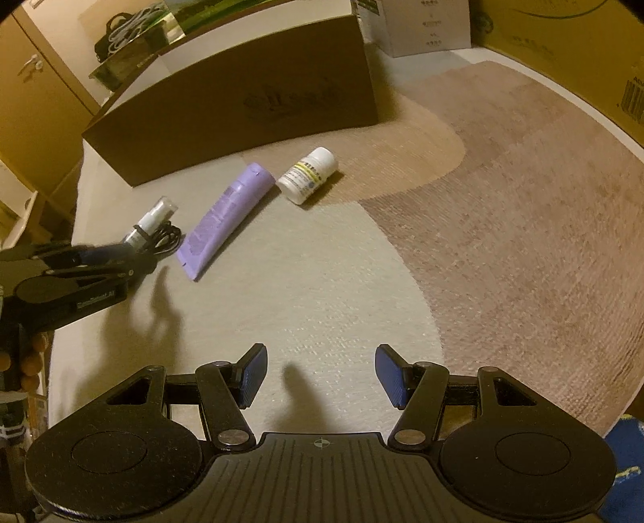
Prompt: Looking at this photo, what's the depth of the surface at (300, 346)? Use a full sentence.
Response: In camera coordinates, the surface at (300, 346) has a depth of 7.6 in.

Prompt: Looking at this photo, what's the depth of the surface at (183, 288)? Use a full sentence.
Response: In camera coordinates, the surface at (183, 288) has a depth of 9.5 in.

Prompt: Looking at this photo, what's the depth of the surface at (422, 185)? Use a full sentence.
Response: In camera coordinates, the surface at (422, 185) has a depth of 8.7 in.

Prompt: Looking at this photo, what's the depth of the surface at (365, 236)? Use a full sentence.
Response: In camera coordinates, the surface at (365, 236) has a depth of 8.4 in.

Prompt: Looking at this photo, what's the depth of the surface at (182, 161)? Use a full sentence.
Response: In camera coordinates, the surface at (182, 161) has a depth of 12.3 in.

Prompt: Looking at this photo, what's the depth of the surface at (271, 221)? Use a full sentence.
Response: In camera coordinates, the surface at (271, 221) has a depth of 9.6 in.

